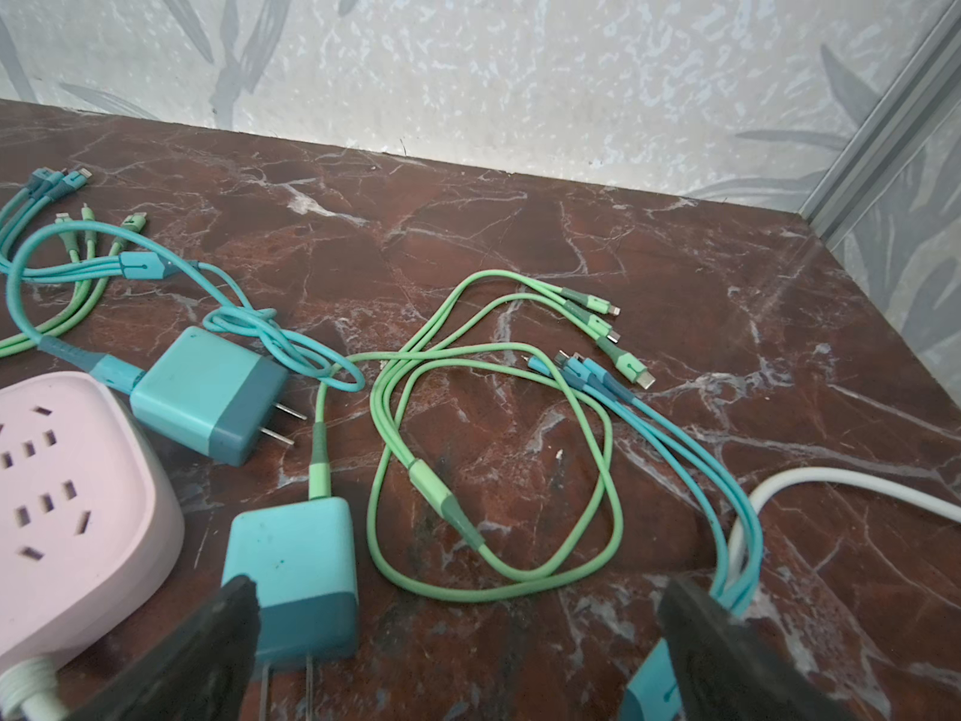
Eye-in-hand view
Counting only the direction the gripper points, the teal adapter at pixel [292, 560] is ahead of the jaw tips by 1.2 inches.
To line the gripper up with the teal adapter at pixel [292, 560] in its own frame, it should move 2.0 inches to the left and 1.1 inches down.
